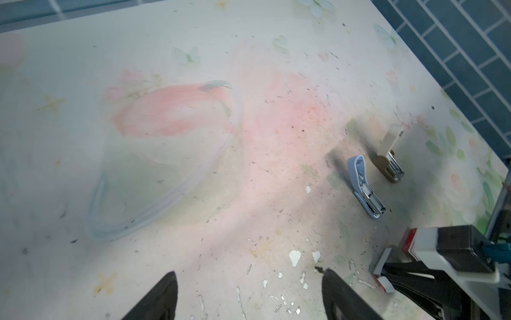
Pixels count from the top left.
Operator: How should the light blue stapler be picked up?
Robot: Gently, gripping across its narrow sides.
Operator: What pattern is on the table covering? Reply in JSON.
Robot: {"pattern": "floral"}
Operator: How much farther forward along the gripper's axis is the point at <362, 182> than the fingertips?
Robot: approximately 20.7cm
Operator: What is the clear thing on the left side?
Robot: It is a transparent, flat piece with a pale bluish rim, possibly a plastic lid.
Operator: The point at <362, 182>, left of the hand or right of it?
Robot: right
